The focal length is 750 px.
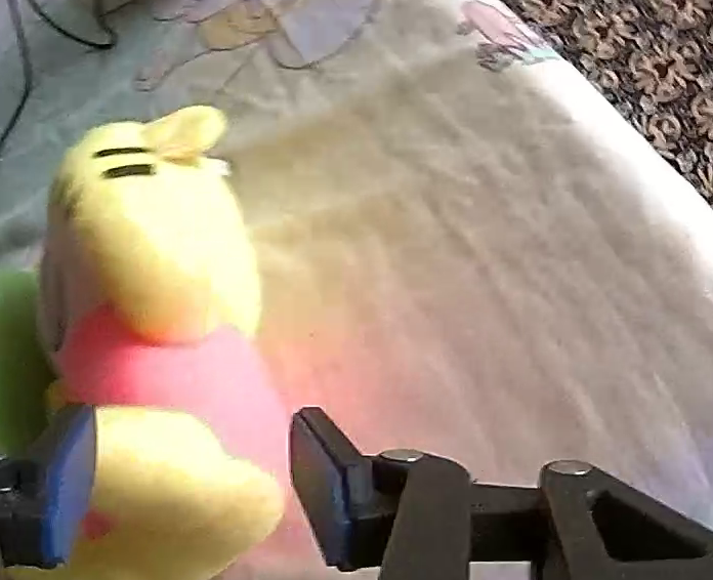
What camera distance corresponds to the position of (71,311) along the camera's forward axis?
0.24 metres

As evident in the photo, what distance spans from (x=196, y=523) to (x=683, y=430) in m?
0.13

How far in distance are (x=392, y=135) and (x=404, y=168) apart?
1.8 centimetres

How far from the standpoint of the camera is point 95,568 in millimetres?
215

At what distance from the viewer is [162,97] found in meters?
0.41

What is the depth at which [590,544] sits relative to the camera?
0.248 feet

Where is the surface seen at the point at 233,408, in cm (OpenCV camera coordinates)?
(-3.5, 3.5, 22.1)

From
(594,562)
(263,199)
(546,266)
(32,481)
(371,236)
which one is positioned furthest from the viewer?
(263,199)

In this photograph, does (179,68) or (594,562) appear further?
(179,68)

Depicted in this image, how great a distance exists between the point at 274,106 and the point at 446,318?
15.5 centimetres

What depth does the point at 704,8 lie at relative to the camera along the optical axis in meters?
0.38

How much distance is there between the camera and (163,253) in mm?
219

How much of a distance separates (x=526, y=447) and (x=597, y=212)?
0.08 metres

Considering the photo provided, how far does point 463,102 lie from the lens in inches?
11.22

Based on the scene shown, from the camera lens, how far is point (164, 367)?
218 millimetres

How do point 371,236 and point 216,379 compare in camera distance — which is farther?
point 371,236

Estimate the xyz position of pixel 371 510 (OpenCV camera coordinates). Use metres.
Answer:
(0.003, 0.030, 0.100)

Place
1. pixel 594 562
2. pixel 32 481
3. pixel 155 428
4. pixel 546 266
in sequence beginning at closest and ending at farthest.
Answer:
pixel 594 562, pixel 32 481, pixel 155 428, pixel 546 266

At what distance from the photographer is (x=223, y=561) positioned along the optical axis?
22.1 cm

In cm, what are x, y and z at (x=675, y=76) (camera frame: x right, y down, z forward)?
(17.7, -10.9, 37.9)

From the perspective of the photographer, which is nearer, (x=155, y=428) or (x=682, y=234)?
(x=155, y=428)

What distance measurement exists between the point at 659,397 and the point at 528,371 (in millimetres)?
43

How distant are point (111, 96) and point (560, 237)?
0.32 meters
